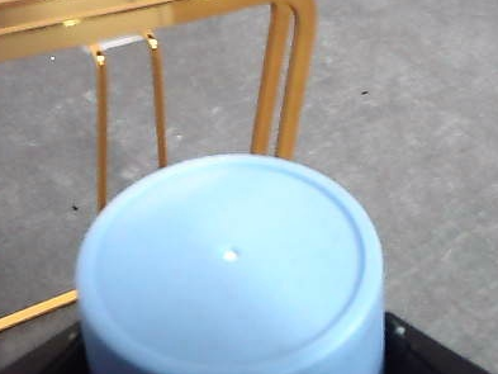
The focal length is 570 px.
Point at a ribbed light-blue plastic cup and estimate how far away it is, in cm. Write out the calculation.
Pixel: (229, 274)
Opposite edges: (86, 340), (382, 337)
Span in the image = sqrt((382 - 86)^2 + (340 - 337)^2) = 296 px
Real span ≈ 5.1 cm
Depth = focal length * real span / span in the image = 570 * 5.1 / 296 = 9.8 cm
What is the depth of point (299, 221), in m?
0.105
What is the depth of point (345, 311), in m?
0.093
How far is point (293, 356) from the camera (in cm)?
8.8
